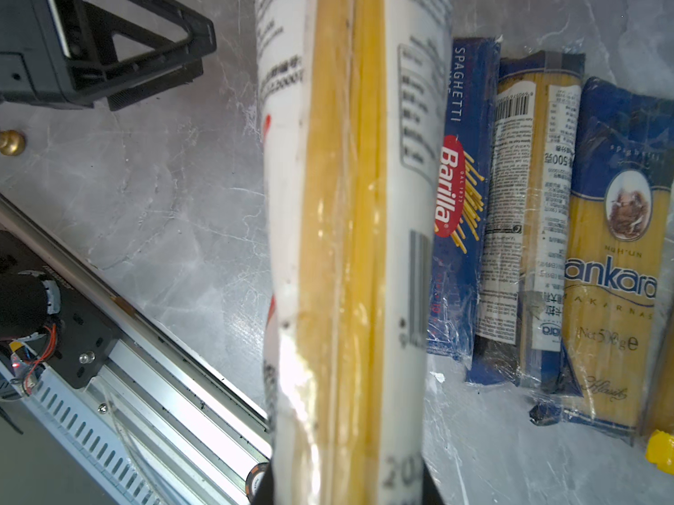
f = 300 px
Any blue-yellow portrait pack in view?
yes

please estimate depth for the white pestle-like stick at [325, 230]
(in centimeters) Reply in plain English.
I don't see the white pestle-like stick anywhere in the frame.

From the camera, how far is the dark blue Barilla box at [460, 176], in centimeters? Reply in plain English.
Close to 24.8 centimeters.

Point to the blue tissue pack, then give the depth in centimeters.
This photo doesn't show any blue tissue pack.

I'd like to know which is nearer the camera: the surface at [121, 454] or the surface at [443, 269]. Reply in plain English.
Closer: the surface at [443, 269]

